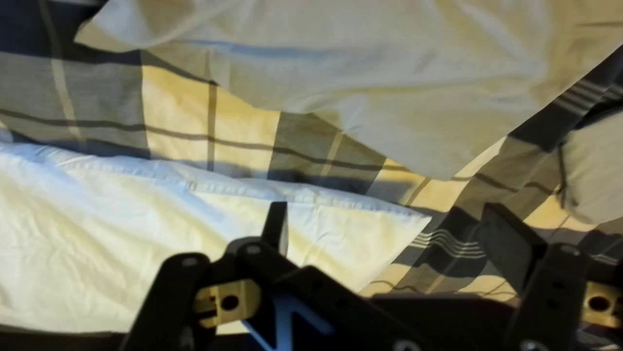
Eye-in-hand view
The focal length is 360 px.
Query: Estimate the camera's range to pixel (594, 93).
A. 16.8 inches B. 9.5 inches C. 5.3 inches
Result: A. 16.8 inches
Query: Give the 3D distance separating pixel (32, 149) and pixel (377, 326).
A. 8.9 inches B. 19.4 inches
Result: B. 19.4 inches
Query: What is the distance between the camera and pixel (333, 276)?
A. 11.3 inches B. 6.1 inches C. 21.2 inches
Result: C. 21.2 inches
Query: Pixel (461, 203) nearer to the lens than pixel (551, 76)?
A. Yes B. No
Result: B. No
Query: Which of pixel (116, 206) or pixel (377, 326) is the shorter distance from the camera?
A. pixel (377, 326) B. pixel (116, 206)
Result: A. pixel (377, 326)
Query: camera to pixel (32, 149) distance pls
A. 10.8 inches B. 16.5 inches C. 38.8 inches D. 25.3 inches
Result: B. 16.5 inches
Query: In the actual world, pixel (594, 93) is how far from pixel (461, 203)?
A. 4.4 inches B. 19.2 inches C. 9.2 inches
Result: C. 9.2 inches
